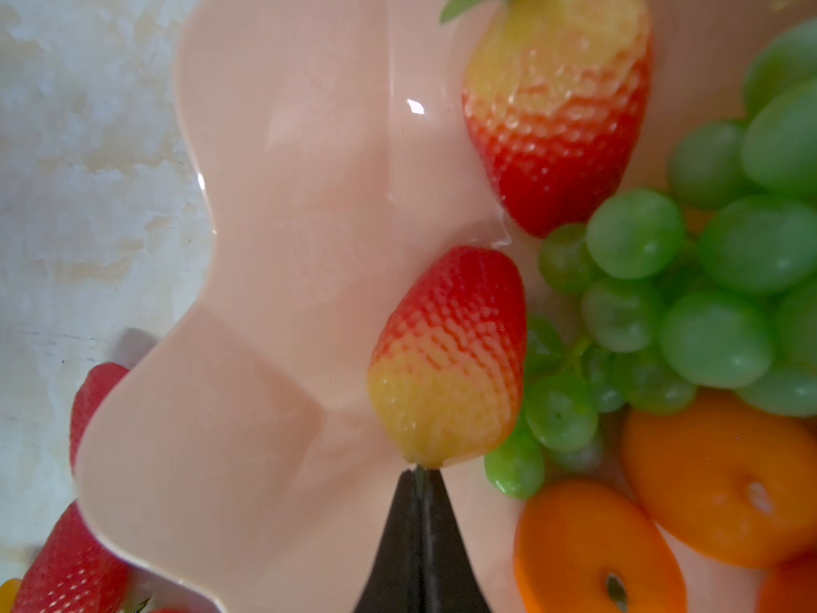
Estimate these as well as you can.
<question>The strawberry at (449, 354) doesn't move. Which direction in the frame, up or down, does the fruit bowl at (241, 465) have to travel to reach it?</question>
<answer>Up.</answer>
<question>I'm trying to figure out the layout here. Is the strawberry at (449, 354) on the left or the right of the fruit bowl at (241, 465) in the photo?</question>
<answer>Right.</answer>
<question>width of the strawberry at (449, 354) less than 2.3 cm? Yes or no?</question>
<answer>No.</answer>
